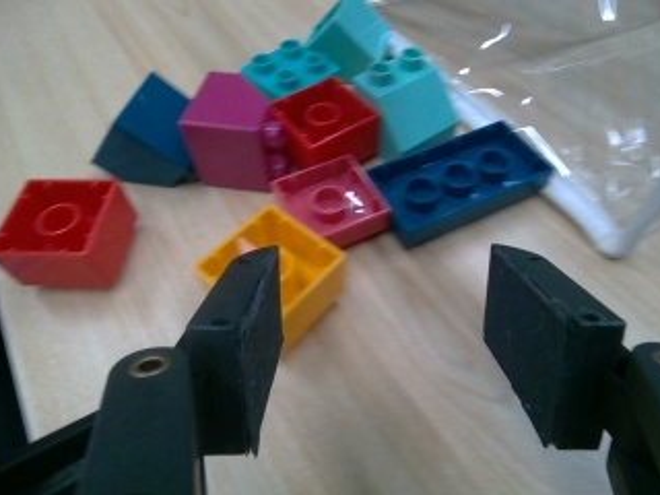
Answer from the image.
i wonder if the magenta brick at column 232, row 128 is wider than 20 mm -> Yes.
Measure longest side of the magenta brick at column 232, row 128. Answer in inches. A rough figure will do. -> 2 in.
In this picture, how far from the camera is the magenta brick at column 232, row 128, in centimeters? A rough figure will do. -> 15 cm.
